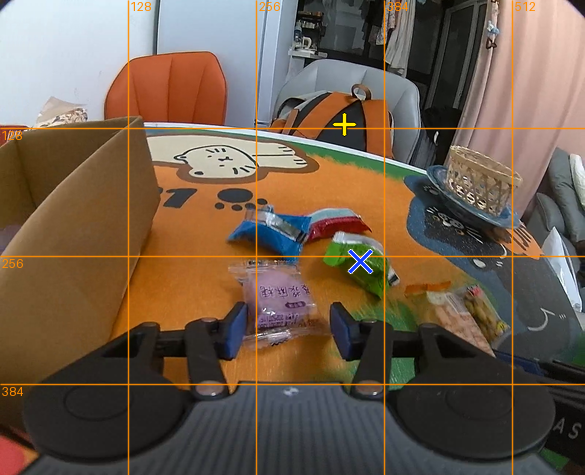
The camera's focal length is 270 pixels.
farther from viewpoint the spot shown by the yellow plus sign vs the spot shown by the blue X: The spot shown by the yellow plus sign
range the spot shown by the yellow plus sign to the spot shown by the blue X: 60 cm
